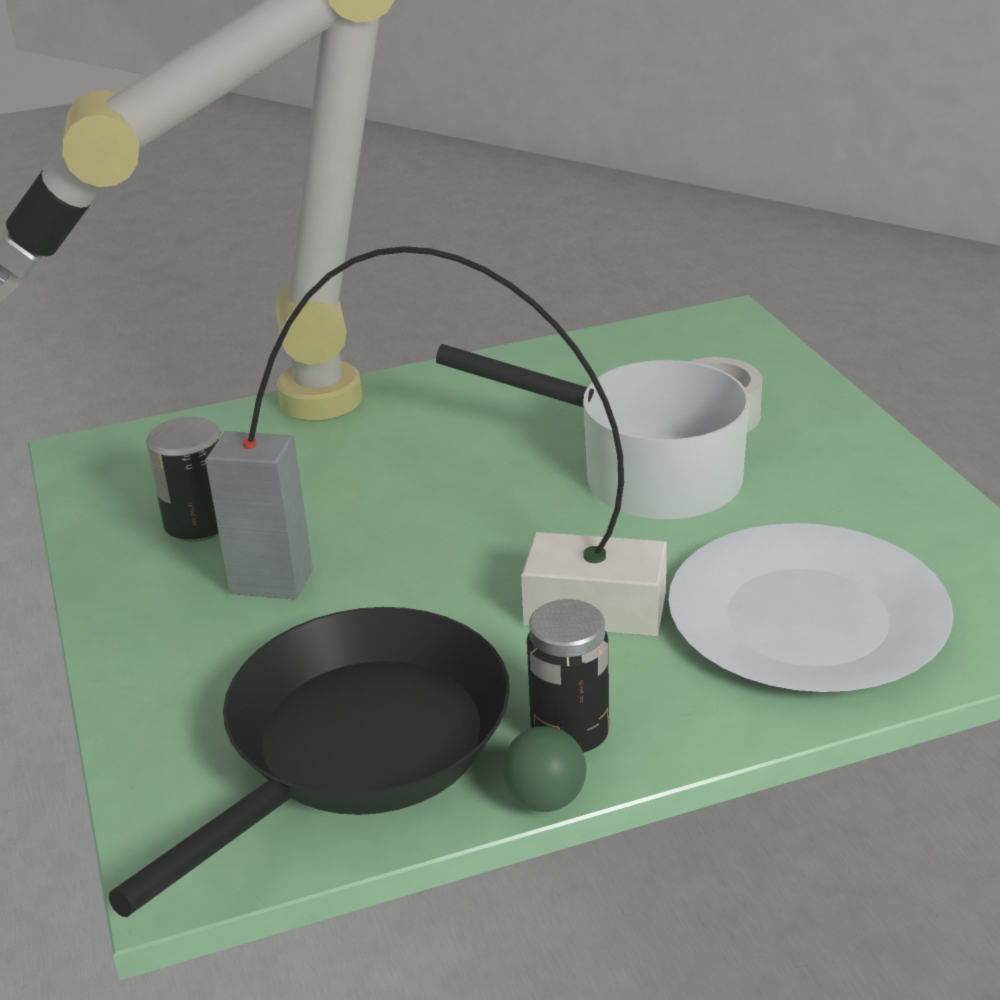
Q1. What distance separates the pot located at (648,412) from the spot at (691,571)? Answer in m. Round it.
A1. Roughly 0.3 metres.

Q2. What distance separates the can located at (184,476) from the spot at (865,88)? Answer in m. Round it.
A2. Roughly 3.1 metres.

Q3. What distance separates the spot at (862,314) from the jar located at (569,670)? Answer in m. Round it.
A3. Roughly 2.8 metres.

